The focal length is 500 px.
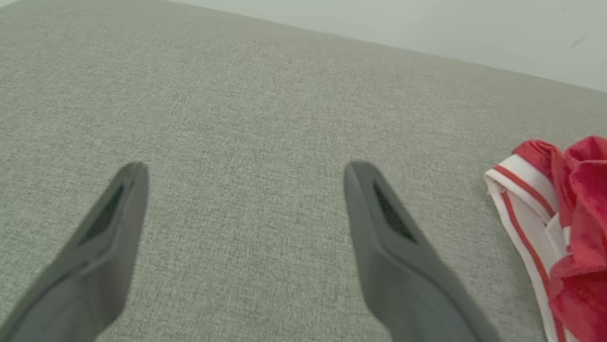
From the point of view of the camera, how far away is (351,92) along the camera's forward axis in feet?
1.157

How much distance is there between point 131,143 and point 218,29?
186mm

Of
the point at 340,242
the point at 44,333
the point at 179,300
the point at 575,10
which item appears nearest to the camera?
the point at 44,333

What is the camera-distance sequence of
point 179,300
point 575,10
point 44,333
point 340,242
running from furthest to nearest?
point 575,10, point 340,242, point 179,300, point 44,333

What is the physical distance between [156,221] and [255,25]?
26.8cm

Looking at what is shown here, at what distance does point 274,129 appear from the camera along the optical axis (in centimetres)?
29.8

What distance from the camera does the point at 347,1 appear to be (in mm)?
611

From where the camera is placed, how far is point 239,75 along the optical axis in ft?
1.128

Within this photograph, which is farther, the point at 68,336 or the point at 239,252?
the point at 239,252

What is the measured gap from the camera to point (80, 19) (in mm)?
394

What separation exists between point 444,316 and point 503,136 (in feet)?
0.956

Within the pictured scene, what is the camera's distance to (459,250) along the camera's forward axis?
25.0cm

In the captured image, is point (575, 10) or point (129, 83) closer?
point (129, 83)

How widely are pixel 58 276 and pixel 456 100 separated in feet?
1.123

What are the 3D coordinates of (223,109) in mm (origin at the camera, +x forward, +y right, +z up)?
(305, -51, 38)

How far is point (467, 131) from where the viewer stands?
34.0 cm

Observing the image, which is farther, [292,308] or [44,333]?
[292,308]

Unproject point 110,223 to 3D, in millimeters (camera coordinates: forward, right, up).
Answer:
(87, -35, -10)

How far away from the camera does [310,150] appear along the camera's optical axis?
288 millimetres

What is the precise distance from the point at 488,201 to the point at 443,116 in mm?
88

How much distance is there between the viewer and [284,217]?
0.244 meters

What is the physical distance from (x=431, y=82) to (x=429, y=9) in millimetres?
257

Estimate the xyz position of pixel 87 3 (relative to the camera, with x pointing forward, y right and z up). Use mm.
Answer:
(436, -205, 159)
